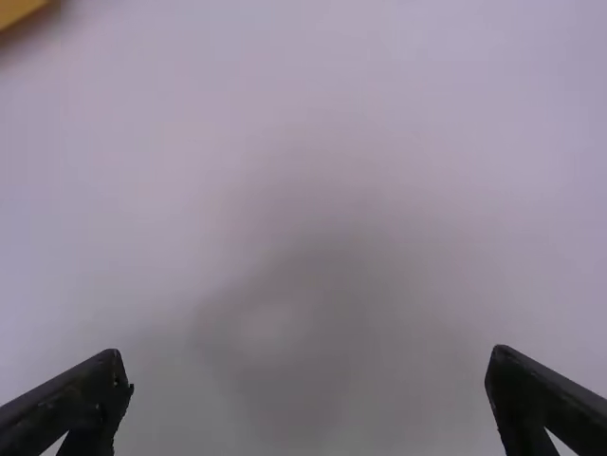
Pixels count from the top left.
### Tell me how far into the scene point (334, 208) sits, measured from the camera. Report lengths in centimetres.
About 11.9 cm from the camera.

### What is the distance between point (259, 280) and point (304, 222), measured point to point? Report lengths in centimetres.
Looks like 2.3 cm.

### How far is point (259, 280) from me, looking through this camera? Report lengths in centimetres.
That's 11.7 cm.

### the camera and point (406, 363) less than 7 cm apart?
no

